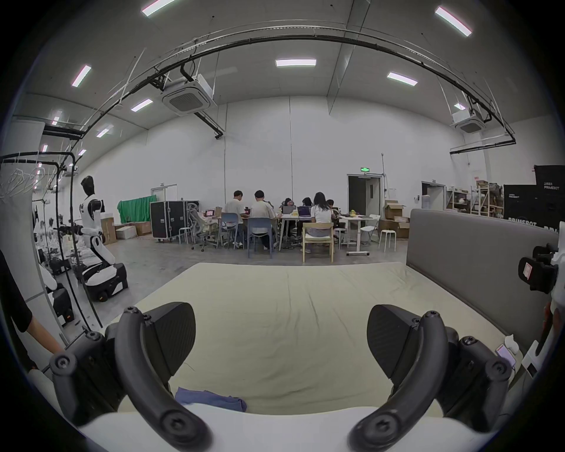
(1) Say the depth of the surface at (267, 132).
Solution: about 5.72 metres
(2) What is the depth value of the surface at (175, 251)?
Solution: about 3.58 metres
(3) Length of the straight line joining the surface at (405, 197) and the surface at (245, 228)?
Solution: about 6.42 metres
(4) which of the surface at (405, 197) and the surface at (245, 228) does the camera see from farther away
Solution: the surface at (405, 197)
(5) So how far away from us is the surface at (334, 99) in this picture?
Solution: about 4.43 metres
